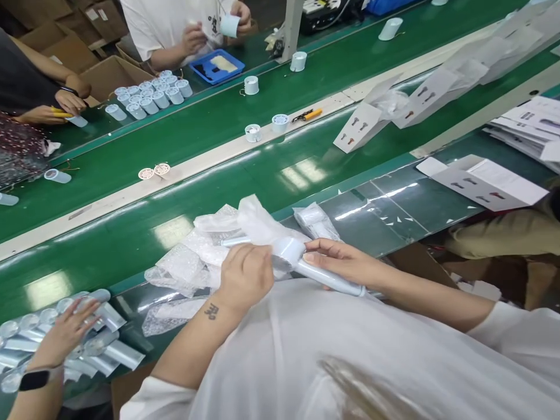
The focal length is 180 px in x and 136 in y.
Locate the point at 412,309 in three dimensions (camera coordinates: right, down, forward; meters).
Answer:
(0.164, 0.170, 0.280)

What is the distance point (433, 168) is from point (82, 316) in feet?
3.689

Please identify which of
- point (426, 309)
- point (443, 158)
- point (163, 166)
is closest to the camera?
point (426, 309)

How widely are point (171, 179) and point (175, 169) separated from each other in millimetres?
60

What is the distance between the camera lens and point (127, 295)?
20.08 inches

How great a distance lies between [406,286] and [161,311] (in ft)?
1.885

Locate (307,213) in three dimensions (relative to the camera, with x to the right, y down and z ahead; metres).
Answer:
(0.069, 0.014, 0.528)

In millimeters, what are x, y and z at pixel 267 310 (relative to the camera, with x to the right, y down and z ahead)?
(-20, 205, 285)

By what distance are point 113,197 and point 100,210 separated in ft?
0.245

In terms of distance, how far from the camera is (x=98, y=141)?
604 millimetres

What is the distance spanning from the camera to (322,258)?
0.967ft

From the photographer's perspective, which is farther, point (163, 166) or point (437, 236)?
point (437, 236)

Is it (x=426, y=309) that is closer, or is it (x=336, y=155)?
(x=426, y=309)

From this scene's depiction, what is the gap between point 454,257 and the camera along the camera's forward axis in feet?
4.993

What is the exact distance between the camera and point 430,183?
690mm

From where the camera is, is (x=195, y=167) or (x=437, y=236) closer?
(x=195, y=167)

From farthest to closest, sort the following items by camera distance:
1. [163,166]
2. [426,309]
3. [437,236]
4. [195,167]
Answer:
1. [437,236]
2. [195,167]
3. [163,166]
4. [426,309]

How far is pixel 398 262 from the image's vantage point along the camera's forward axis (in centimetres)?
129.2

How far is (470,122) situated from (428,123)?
0.266 metres

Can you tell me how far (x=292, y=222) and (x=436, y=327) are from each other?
39.5 centimetres

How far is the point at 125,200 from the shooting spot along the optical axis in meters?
0.541

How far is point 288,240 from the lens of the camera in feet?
1.032

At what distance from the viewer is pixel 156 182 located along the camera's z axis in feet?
1.901
